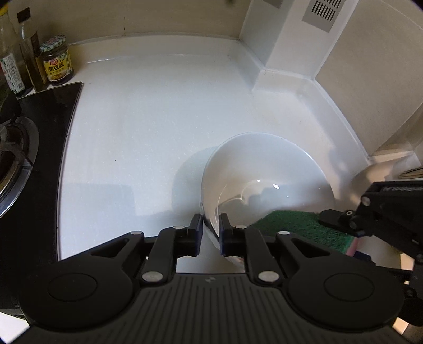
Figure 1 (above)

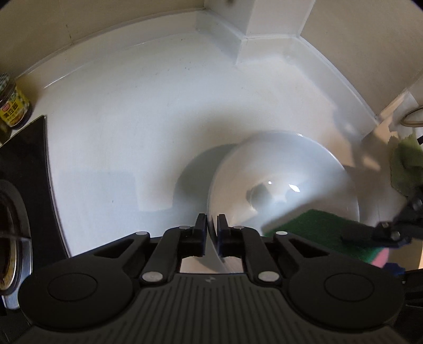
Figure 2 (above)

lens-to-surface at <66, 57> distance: 0.24 m
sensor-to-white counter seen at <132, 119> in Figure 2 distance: 0.25 m
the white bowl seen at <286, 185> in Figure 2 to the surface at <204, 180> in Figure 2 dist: 0.09 m
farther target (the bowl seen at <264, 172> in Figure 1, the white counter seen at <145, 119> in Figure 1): the white counter
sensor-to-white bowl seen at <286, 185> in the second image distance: 0.20 m
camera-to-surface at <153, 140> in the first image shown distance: 0.27 m
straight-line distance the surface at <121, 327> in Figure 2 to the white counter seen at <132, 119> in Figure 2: 0.26 m
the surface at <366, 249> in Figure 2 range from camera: 0.12 m
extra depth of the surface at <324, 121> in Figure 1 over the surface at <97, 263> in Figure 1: 0.32 m
